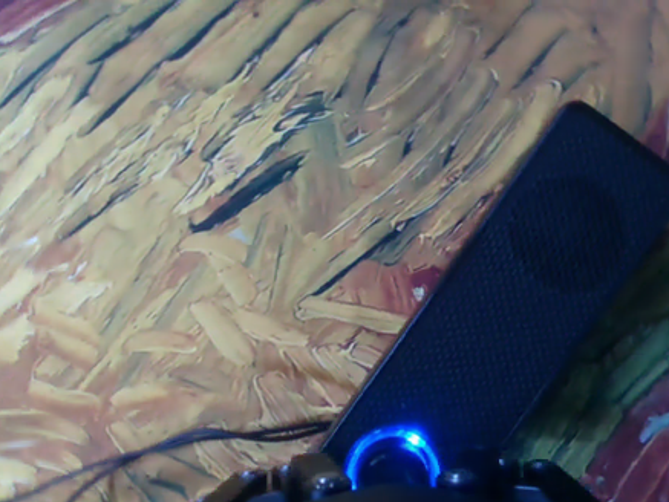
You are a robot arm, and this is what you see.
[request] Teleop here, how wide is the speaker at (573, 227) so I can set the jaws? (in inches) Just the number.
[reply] 2.3
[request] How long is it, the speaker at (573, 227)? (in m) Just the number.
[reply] 0.148
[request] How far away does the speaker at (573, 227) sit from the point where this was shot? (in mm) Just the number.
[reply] 261
